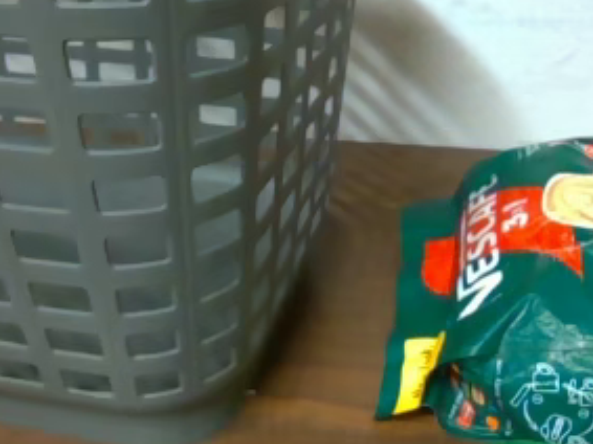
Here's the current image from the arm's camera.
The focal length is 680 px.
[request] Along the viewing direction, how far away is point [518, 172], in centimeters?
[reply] 40.3 centimeters
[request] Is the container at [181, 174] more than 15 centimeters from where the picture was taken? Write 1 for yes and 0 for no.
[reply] 1
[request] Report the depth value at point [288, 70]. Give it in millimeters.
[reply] 273 millimeters
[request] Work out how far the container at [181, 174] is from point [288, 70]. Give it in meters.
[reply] 0.069 meters
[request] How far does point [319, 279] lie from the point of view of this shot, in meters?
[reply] 0.441 meters
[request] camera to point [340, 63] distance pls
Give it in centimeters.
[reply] 36.1 centimeters
